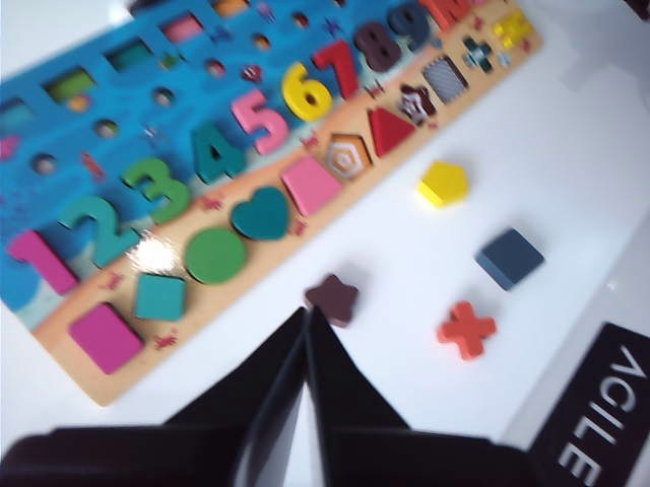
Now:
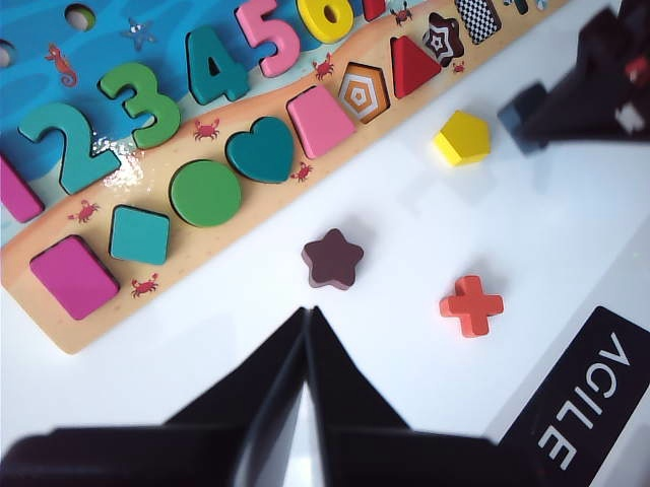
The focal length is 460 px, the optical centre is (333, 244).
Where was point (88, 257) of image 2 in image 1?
[117, 319]
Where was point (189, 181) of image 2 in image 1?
[199, 246]
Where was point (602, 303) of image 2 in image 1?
[608, 320]
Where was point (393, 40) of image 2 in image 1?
[370, 111]
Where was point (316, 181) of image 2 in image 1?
[311, 235]
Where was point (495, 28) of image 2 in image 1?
[463, 89]
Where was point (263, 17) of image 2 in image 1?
[254, 109]
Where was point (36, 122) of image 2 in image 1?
[71, 213]
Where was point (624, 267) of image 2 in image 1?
[627, 286]
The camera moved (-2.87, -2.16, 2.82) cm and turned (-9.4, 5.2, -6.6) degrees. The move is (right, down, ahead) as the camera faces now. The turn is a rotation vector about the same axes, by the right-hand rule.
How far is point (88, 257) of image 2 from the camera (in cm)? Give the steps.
In image 1: (117, 319)
Lens distortion: small
With the camera's turn undone = (117, 319) rotated by (9.4, -5.2, 6.6) degrees = (63, 216)
Shift in y = 216 - 257 = -41 px
Pixels from centre = 216 - 244 = -28 px
Depth = (focal length · move down - pixels from centre · move ahead) / shift = (460 · (-2.16) - (-28) · 2.82) / (-41) = (-993.6 - (-78.96)) / (-41) = -914.64 / (-41) = 22.3 cm
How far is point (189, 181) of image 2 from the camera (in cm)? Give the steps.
In image 1: (199, 246)
Lens distortion: small
With the camera's turn undone = (199, 246) rotated by (9.4, -5.2, 6.6) degrees = (155, 150)
Shift in x = 155 - 189 = -34 px
Pixels from centre = 155 - 333 = -178 px
Depth = (focal length · move right - pixels from centre · move ahead) / shift = (460 · (-2.87) - (-178) · 2.82) / (-34) = (-1320.2 - (-501.96)) / (-34) = -818.24 / (-34) = 24.1 cm
